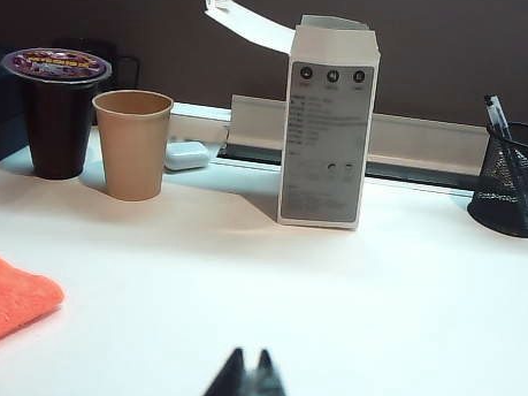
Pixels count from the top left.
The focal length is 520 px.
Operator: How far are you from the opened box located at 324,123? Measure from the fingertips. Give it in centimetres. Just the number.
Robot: 37.9
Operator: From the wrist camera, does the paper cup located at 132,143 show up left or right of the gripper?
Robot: left
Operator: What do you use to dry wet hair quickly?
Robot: A hair dryer
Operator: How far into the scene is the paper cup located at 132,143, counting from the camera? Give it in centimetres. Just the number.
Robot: 48.6
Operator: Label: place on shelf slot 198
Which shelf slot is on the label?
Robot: Slot 198
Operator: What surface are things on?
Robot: A white tabletop
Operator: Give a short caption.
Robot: Cups, a carton and a pen holder
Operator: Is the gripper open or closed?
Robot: The gripper looks nearly closed, with a small gap between its tips.
